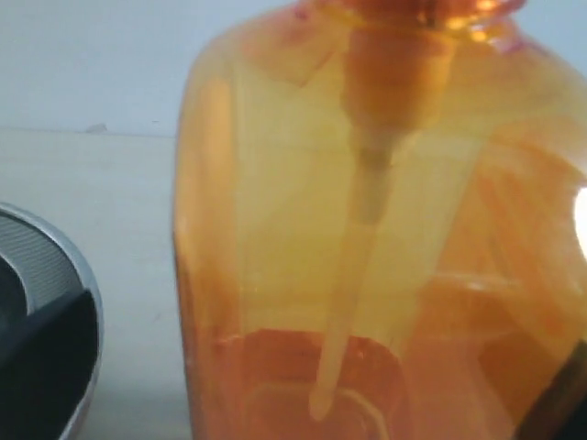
Input: how far away is the surface at (533, 39) from the camera in this shot
Reply in plain English.
Output: That's 0.388 m.
Input: Do you think the surface at (15, 203) or the surface at (145, 353) is closer to the camera? Reply in plain English.
Output: Going with the surface at (145, 353).
Input: The surface at (155, 358) — depth? Reply in plain English.
Output: Approximately 0.249 m.
Input: depth from camera for the surface at (59, 148)
Reply in plain English.
Output: 0.412 m from the camera.
Input: Next: depth of the surface at (53, 223) minus depth of the surface at (19, 269). Reply in plain English.
Output: About 0.126 m further away.
